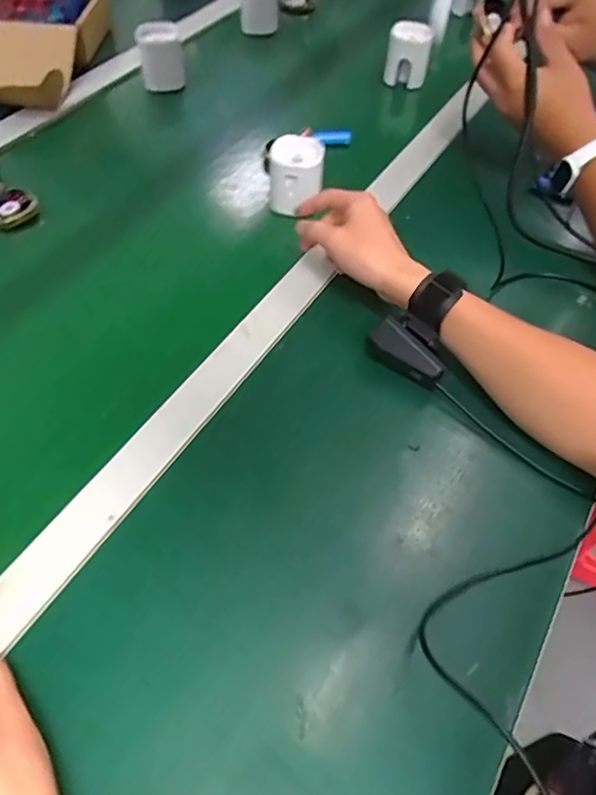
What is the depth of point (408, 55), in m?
0.793
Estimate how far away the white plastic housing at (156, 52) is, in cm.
80.7
